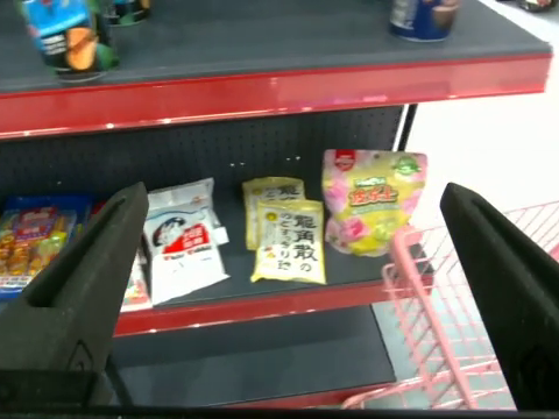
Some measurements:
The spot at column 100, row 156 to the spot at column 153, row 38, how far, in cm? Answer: 41.9 centimeters
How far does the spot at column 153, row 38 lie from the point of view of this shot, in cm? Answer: 43.6 centimeters
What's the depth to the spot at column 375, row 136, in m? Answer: 0.860 meters
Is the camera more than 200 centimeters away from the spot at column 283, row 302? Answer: no
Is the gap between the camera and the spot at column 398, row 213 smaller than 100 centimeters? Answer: yes
